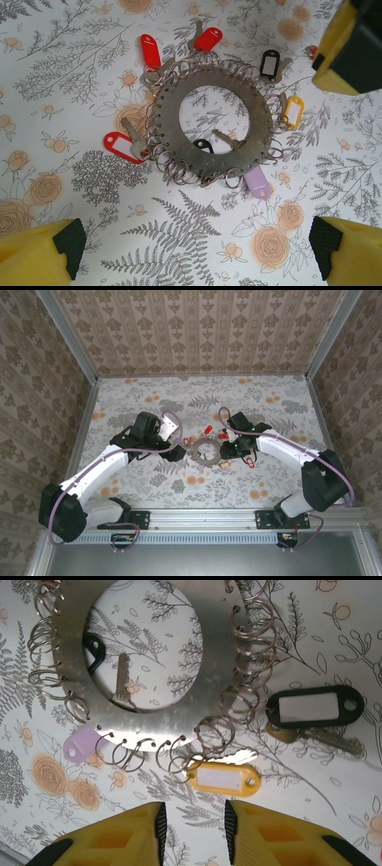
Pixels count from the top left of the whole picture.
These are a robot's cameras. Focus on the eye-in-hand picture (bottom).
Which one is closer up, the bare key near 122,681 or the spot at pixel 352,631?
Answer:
The spot at pixel 352,631.
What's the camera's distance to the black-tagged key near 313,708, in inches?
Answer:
About 5.1 in.
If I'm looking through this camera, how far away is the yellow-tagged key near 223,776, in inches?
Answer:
About 6.1 in.
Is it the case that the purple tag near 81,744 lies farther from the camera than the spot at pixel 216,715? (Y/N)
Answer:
Y.
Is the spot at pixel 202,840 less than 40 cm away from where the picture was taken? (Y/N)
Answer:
Y.
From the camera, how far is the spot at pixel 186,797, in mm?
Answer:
About 170 mm.
